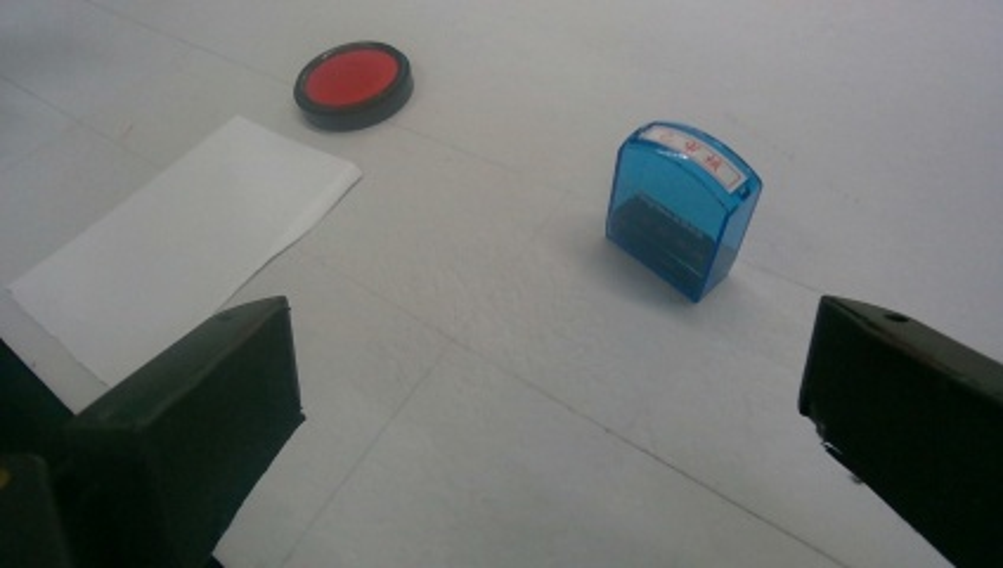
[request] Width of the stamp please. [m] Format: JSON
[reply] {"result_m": 0.055}
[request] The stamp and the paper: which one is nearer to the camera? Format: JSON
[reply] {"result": "stamp"}
